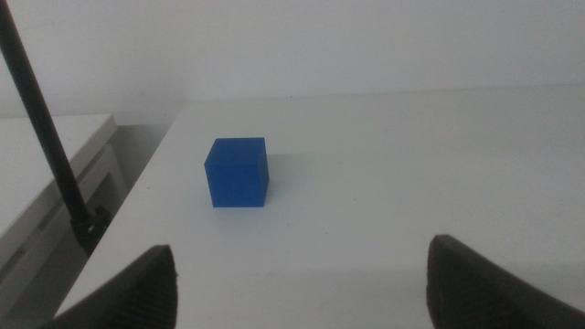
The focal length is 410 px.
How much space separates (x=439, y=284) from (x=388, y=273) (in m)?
0.212

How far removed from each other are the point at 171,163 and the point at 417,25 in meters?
0.379

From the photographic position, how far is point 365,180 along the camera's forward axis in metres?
0.423

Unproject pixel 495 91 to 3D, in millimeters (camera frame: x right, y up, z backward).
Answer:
(298, 106, -608)

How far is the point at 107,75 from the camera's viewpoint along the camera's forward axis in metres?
0.627

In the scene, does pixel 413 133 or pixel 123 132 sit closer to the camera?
pixel 413 133

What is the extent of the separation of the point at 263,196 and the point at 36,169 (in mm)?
289

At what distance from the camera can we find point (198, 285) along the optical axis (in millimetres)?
316

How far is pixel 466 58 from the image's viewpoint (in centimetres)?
59.8

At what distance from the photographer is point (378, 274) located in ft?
1.026

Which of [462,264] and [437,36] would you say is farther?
[437,36]

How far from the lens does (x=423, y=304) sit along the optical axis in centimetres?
28.7

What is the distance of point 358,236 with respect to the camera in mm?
352

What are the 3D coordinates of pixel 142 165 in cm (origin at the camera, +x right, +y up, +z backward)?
(-25.6, -0.2, -70.9)

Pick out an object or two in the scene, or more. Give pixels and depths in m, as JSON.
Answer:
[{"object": "thin dark rod", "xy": [46, 137], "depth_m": 0.414}, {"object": "blue cube", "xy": [236, 172], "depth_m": 0.369}]

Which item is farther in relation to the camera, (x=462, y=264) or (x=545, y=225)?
(x=545, y=225)

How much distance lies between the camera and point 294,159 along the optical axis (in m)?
0.472

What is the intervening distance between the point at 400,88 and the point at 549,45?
0.691ft
